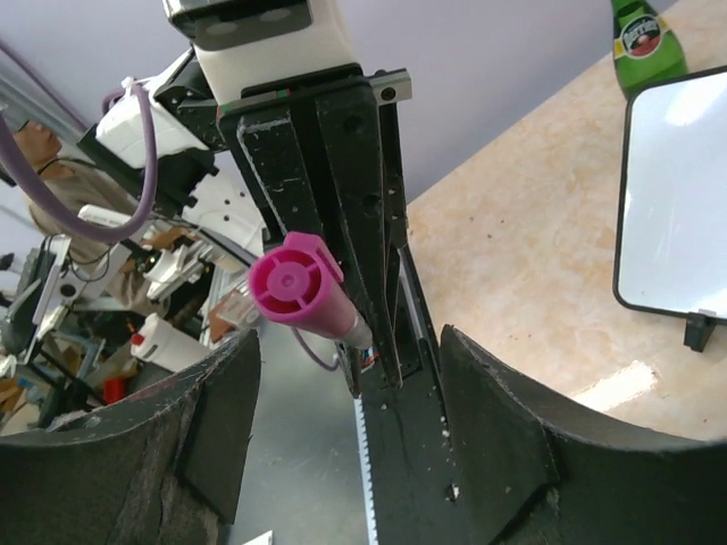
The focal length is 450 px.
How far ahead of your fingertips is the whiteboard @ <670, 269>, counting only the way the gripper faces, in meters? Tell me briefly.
Still 0.180 meters.
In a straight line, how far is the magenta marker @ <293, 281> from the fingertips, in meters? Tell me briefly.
I estimate 0.039 meters.
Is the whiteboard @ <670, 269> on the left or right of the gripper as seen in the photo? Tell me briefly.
It's right for the whiteboard @ <670, 269>.
